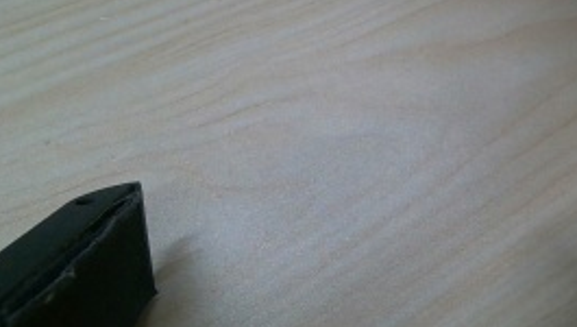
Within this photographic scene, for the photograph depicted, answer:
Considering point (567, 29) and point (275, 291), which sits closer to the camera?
point (275, 291)

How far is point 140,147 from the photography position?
11.4 cm

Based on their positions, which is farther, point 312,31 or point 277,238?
point 312,31

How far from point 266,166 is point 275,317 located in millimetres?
33

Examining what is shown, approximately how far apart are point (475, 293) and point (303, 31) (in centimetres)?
7.7

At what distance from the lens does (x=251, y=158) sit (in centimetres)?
11.0

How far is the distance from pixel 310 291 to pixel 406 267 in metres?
0.020

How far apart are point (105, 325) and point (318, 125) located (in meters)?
0.062

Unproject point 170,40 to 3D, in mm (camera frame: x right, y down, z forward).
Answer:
(-30, -32, 128)

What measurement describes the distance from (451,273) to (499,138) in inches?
1.38

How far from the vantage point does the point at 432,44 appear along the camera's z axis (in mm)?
120

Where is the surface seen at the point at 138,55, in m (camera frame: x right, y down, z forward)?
(-0.038, -0.027, 0.126)

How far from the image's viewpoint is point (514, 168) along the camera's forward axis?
0.103 meters

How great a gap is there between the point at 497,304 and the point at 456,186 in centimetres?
2.6

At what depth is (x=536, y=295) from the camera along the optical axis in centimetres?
9.0

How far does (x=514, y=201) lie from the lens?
0.100m

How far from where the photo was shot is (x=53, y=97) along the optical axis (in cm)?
12.2

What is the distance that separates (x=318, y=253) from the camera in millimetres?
99

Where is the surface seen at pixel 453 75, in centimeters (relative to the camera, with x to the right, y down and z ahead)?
(4.2, -2.2, 11.5)

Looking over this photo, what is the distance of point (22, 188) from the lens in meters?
0.111

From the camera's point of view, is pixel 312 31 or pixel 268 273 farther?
pixel 312 31
